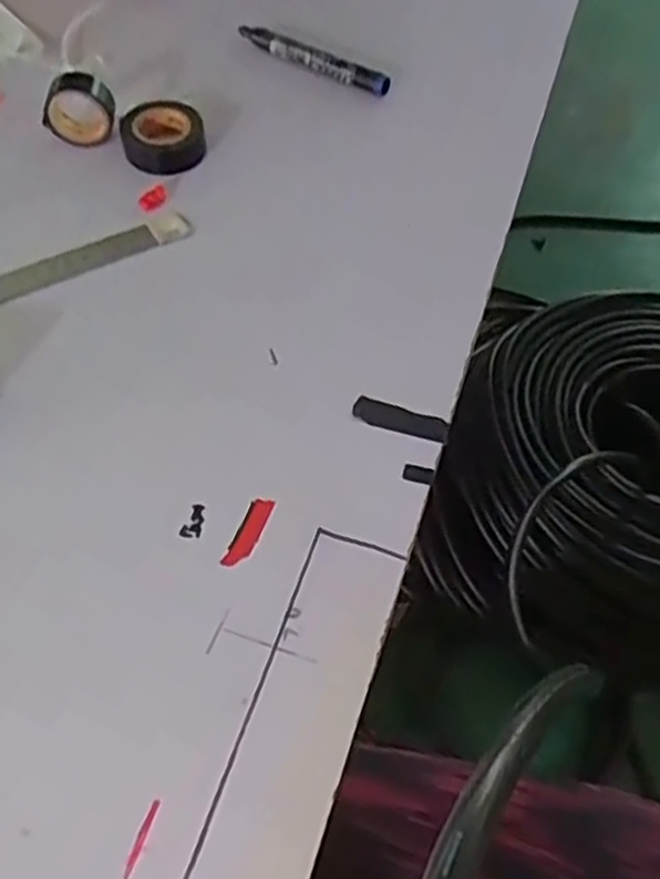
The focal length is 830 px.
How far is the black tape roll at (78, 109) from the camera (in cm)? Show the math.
Edges: (78, 70), (78, 147)
Actual size parallel to the image plane ≈ 4.9 cm
Apparent size = 147 - 70 = 77 px
Depth = focal length × actual size / apparent size = 830 × 4.9 / 77 = 52.8 cm
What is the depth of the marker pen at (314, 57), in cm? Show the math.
Edges: (238, 30), (389, 89)
Actual size parallel to the image plane ≈ 11.7 cm
Apparent size = √((389 - 238)² + (89 - 30)²) = 162 px
Depth = focal length × actual size / apparent size = 830 × 11.7 / 162 = 59.9 cm
